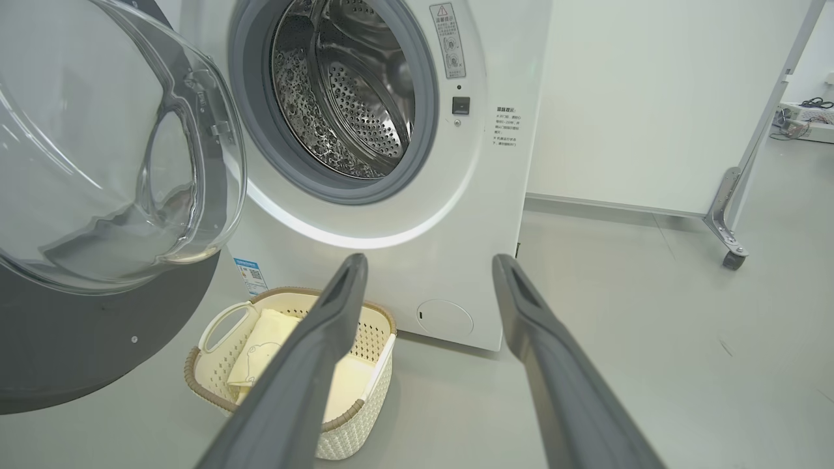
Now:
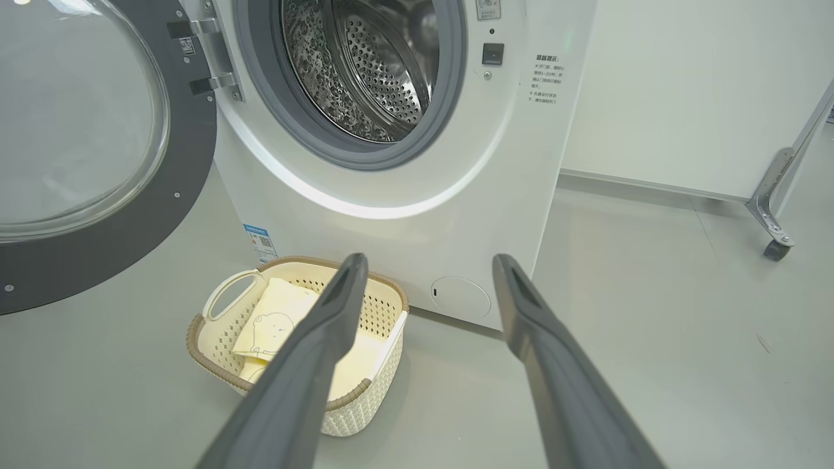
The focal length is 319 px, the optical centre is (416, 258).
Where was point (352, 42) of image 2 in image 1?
[335, 85]
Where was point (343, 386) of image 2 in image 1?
[336, 408]
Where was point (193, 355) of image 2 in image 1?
[192, 387]
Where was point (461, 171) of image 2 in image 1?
[439, 204]
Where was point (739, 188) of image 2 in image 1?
[696, 205]
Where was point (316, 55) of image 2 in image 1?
[302, 98]
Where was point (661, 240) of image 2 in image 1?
[628, 256]
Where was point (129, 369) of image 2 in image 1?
[121, 405]
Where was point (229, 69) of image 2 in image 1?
[225, 117]
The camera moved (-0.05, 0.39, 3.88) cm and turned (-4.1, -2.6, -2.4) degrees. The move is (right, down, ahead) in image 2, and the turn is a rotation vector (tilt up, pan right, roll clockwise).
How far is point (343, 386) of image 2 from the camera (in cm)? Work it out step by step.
Same point in image 1: (336, 408)
Lens distortion: small
With the camera's turn undone = (336, 408) rotated by (4.1, 2.6, 2.4) degrees = (348, 377)
Shift in y = 377 - 386 = -9 px, too small to triangulate
Estimated depth ≈ 51.4 cm
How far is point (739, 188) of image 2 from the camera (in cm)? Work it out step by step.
Same point in image 1: (696, 205)
Lens distortion: too large to triangulate
Estimated depth ≈ 82.7 cm
